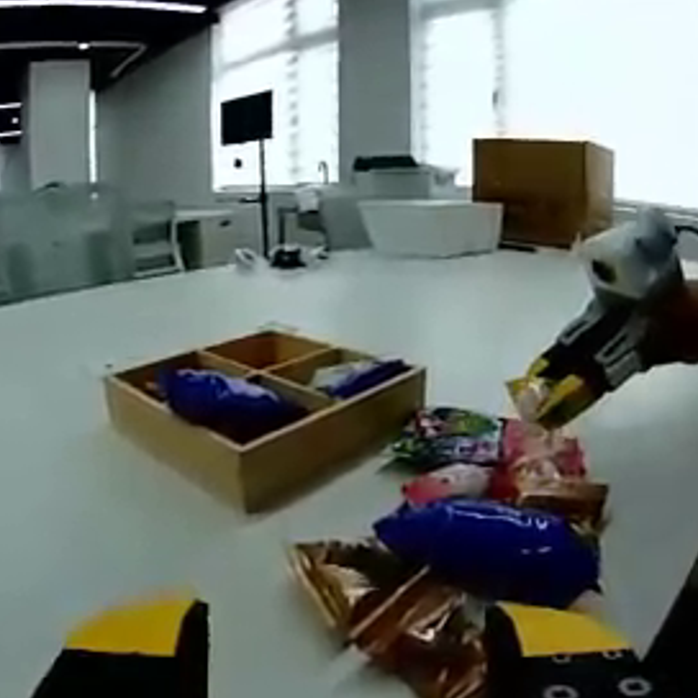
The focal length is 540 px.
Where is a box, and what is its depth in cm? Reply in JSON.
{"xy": [275, 465], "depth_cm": 34.6}
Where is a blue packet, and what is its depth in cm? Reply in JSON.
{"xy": [499, 553], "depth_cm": 24.3}
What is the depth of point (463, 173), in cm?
282.5
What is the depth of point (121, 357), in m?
0.64
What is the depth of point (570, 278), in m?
1.15
